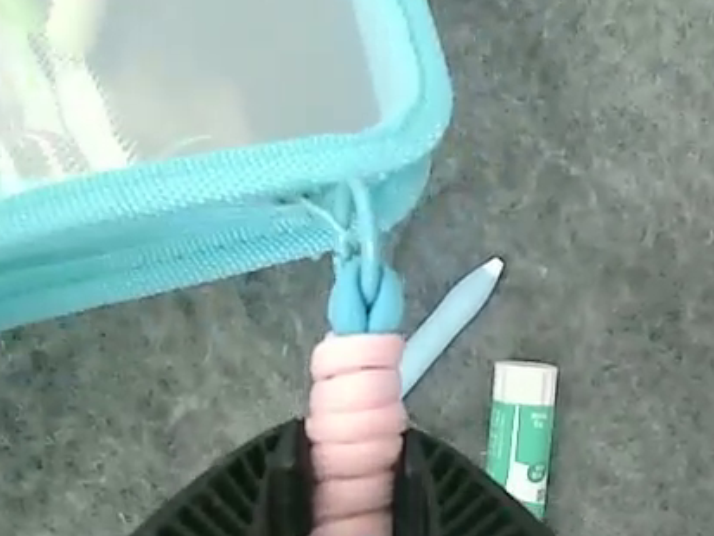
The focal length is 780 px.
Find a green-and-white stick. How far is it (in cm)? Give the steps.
Location: (522, 433)
Edge pixels: (488, 436), (552, 442)
Size in pixels = √((552 − 488)² + (442 − 436)²) = 64 px
Real size ≈ 2.0 cm
Distance = focal length × real size / size in pixels = 780 × 2.0 / 64 = 24.4 cm
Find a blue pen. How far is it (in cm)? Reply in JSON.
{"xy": [450, 329], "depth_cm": 25.1}
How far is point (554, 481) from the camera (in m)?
0.259
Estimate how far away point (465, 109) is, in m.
0.254
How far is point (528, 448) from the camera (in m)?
0.242
